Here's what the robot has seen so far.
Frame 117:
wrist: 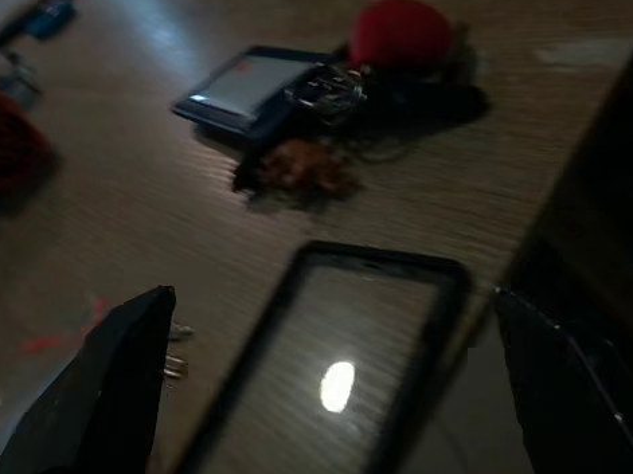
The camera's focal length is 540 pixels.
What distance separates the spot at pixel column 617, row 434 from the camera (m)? 0.069 m
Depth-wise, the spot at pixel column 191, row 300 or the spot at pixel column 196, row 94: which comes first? The spot at pixel column 191, row 300
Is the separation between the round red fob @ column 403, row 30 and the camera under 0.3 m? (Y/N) Y
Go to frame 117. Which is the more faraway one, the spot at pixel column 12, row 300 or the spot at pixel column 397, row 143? The spot at pixel column 12, row 300
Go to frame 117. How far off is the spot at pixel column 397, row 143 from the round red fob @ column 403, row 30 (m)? 0.047 m
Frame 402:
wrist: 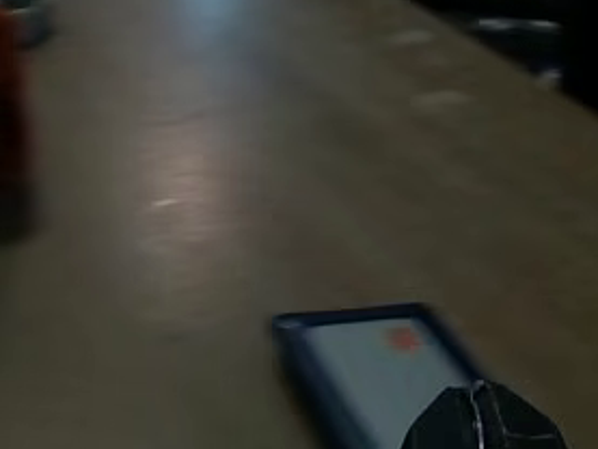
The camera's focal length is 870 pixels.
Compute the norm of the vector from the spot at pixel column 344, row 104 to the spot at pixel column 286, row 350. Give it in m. 0.230 m
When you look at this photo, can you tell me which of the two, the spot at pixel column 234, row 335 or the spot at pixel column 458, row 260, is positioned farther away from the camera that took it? The spot at pixel column 458, row 260
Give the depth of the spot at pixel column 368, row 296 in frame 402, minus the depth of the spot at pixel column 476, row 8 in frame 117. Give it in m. 0.103 m
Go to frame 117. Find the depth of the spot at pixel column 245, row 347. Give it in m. 0.194 m
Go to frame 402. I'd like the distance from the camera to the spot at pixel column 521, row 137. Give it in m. 0.495 m
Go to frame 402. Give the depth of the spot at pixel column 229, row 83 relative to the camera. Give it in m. 0.520 m
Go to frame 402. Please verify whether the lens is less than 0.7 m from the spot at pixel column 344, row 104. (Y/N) Y
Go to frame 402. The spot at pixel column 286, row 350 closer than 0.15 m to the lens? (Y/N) N
